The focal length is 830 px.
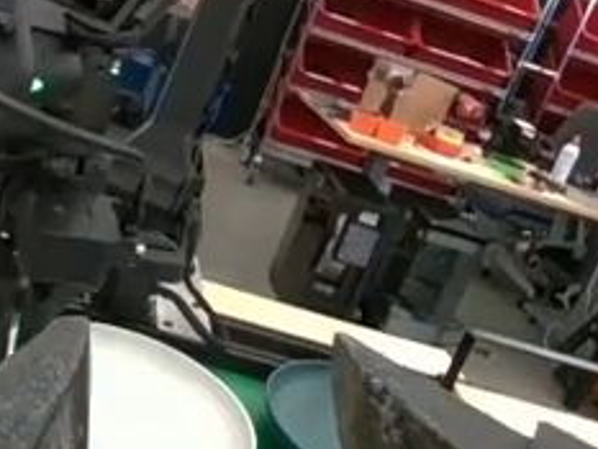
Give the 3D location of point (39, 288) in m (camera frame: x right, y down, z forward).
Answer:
(-0.134, 0.033, 0.413)

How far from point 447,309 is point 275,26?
1582 mm

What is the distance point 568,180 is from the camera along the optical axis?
3.394m

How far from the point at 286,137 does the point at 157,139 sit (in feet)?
10.764

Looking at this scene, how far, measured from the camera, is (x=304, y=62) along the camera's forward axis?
3855 millimetres

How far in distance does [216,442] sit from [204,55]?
0.265m

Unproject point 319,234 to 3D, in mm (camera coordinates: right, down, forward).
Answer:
(53, 33, 2922)

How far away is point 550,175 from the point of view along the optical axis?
334.0 cm

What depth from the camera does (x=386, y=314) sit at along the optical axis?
2876 millimetres

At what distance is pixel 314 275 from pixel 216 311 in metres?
2.066

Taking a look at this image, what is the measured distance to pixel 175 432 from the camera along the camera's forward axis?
0.563 meters

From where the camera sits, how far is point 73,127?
0.384 metres

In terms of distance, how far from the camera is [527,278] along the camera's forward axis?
3.857m

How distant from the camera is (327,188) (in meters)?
2.982

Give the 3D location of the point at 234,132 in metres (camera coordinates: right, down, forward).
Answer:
(-0.319, -0.441, 3.978)

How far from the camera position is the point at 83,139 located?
1.261 ft

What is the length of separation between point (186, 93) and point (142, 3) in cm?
16.0

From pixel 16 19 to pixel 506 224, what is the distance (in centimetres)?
325.6
